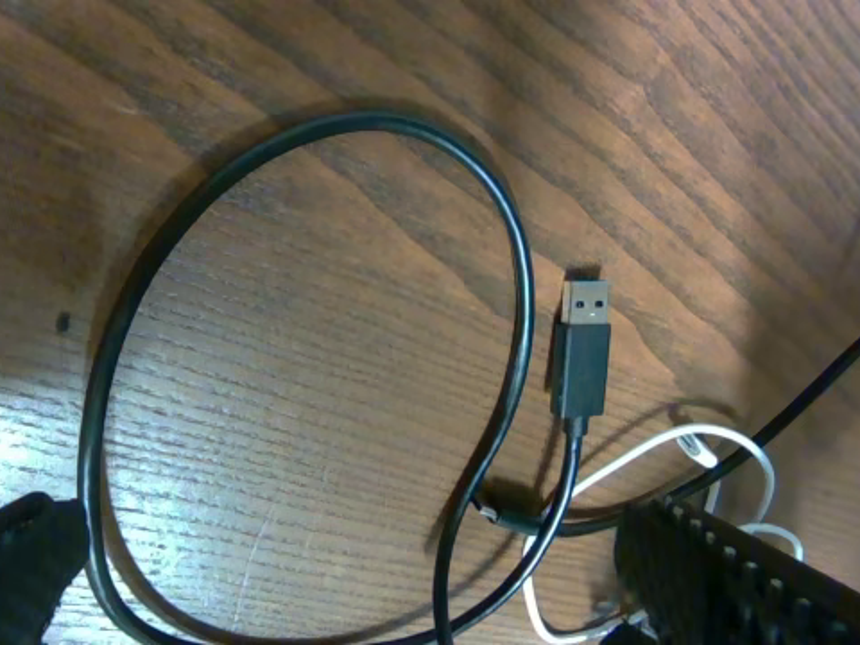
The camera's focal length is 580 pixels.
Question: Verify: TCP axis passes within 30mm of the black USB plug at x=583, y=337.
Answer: Nope

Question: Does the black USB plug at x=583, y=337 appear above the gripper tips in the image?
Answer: Yep

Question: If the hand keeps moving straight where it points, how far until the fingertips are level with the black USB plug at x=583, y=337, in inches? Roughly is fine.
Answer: 3in

